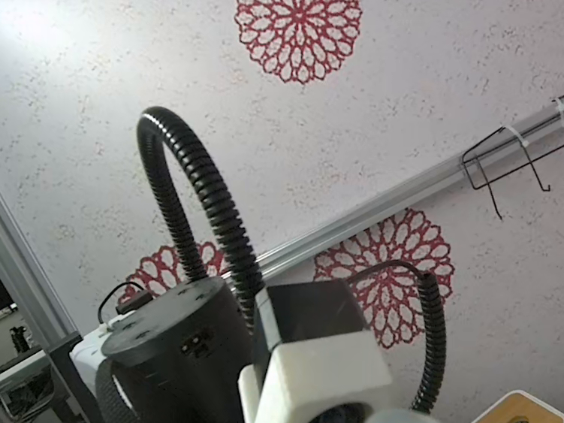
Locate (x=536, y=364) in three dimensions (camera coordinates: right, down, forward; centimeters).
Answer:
(39.1, 22.1, 71.0)

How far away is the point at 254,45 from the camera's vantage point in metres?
0.706

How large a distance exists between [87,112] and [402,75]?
0.423 meters

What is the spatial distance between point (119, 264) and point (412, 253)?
41.0 cm

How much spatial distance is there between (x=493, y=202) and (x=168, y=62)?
483 mm

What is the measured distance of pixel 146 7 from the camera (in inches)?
28.28

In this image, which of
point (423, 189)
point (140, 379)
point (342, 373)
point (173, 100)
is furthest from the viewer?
point (173, 100)

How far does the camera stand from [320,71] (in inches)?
27.48

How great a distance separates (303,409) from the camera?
5.02 inches

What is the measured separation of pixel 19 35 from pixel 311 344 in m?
0.732

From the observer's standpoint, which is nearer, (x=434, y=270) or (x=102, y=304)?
(x=434, y=270)

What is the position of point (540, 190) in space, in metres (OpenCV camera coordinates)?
(0.379, -0.029, 0.672)

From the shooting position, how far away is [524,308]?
0.701 m

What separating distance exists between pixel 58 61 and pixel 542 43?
25.76 inches

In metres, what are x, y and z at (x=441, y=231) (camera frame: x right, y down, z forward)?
(0.235, 0.028, 0.703)

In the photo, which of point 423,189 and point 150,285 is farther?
point 150,285

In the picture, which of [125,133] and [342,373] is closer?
[342,373]

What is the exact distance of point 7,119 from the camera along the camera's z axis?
0.765 meters

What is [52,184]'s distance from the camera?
77.1 cm

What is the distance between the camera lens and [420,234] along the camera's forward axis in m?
0.708

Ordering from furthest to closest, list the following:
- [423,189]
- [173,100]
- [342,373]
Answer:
[173,100] > [423,189] > [342,373]

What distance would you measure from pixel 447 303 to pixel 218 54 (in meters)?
0.461

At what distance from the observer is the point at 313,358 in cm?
13.8
